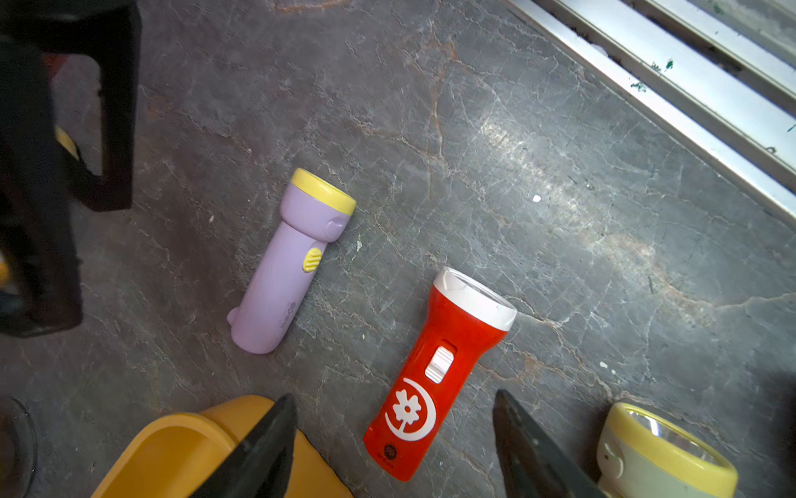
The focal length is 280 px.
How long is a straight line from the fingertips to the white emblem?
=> 3.0 in
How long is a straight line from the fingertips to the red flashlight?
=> 2.5 in
